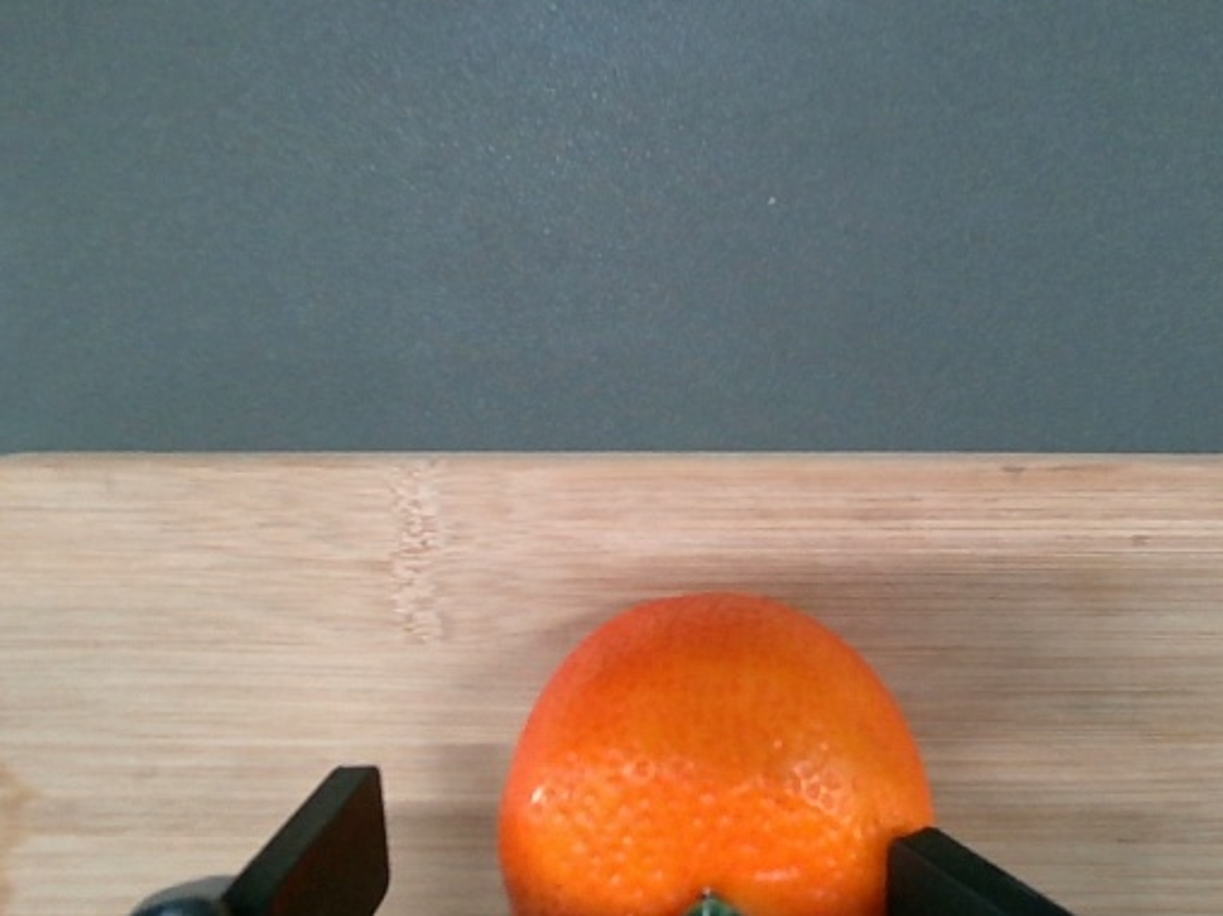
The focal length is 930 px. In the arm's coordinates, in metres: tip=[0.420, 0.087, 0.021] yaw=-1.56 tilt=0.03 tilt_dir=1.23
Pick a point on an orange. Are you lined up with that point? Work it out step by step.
Orange: pixel (713, 811)
Where the gripper would land: (658, 824)
Gap right in the image ≈ 0.012 m
Gap up in the image ≈ 0.019 m
Image right, in the arm's axes = (cos(yaw), sin(yaw)) = (cos(-1.56), sin(-1.56)) = (0.011, -1.000)
Image up, in the arm's axes = (-sin(yaw), cos(yaw)) = (1.000, 0.011)
Move = gap right · image right + gap up · image up = 0.012 · (0.011, -1.000) + 0.019 · (1.000, 0.011) = (0.019, -0.012) m
Goal = tip + move = (0.420, 0.087) + (0.019, -0.012) = (0.439, 0.075) m
Length of the move = √(0.019² + (-0.012)²) = 0.022 m
Lined up (within 0.02 m)? 0.022 ≥ 0.02, so no
